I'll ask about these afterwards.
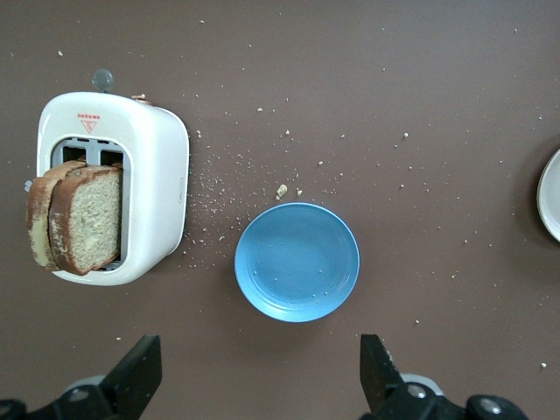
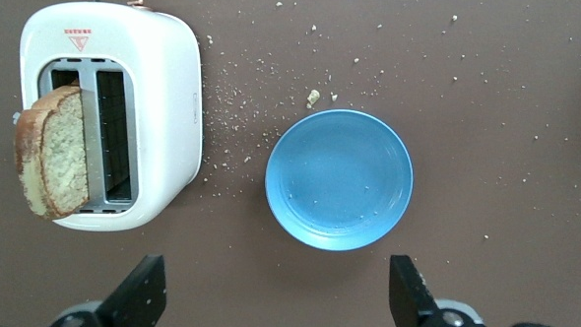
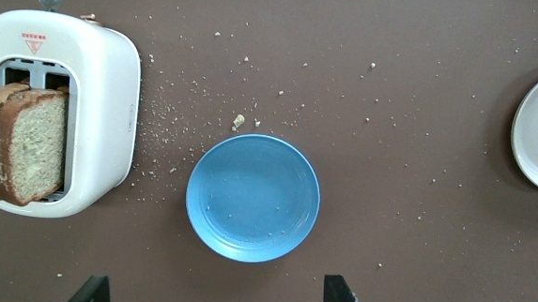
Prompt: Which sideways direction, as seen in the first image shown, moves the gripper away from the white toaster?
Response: right

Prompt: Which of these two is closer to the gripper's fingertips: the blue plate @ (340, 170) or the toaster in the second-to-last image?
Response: the toaster

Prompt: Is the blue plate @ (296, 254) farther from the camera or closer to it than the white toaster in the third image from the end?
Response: farther

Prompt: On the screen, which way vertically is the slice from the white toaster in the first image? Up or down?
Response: down

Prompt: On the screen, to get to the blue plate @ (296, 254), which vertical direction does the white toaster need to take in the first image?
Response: down

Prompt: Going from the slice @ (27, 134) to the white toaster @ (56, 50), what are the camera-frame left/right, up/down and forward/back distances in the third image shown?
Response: right 1.0 centimeters, up 8.7 centimeters, forward 3.4 centimeters

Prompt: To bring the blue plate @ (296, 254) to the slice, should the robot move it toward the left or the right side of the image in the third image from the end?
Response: left

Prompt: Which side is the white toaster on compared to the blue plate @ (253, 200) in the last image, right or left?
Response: left

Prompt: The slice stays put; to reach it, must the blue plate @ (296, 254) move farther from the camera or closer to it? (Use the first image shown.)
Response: closer

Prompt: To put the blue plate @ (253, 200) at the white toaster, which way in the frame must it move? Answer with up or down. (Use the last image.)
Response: up

